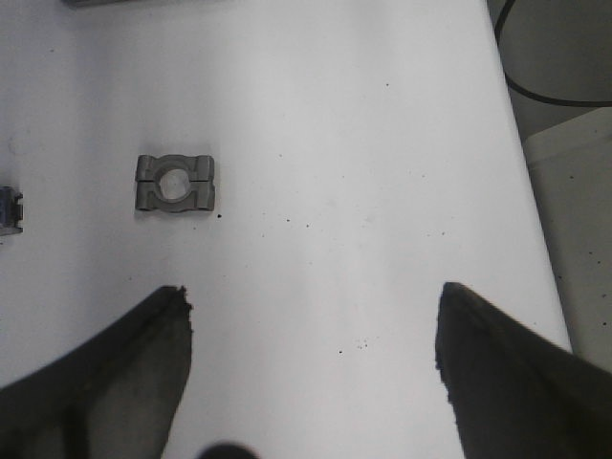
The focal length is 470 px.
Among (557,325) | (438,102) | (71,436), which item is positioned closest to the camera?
(71,436)

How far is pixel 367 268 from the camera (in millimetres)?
309

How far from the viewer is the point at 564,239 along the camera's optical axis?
33.5 centimetres

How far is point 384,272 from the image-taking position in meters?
0.308

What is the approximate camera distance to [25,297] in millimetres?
319

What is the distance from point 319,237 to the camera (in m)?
0.316

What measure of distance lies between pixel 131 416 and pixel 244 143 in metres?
0.266

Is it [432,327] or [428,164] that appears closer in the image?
[432,327]

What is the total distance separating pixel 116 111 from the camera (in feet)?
1.143

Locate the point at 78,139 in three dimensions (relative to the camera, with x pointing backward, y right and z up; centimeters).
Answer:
(-34.5, -16.6, 5.1)

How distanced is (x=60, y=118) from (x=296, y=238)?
0.652 feet

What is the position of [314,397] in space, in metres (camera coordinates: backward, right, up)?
(-0.293, 0.005, -0.118)

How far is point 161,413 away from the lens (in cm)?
9.6

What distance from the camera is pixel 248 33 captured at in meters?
0.357

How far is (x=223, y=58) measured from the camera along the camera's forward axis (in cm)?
35.3

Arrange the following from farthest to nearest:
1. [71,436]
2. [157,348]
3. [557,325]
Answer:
1. [557,325]
2. [157,348]
3. [71,436]

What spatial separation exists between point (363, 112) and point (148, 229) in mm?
172

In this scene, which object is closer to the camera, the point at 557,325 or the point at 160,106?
the point at 557,325

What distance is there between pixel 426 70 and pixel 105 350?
0.311 metres

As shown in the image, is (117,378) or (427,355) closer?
(117,378)

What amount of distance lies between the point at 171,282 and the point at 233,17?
8.03 inches

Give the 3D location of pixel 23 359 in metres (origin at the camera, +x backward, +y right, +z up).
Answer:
(-0.310, -0.186, -0.099)

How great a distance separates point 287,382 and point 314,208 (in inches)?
4.45
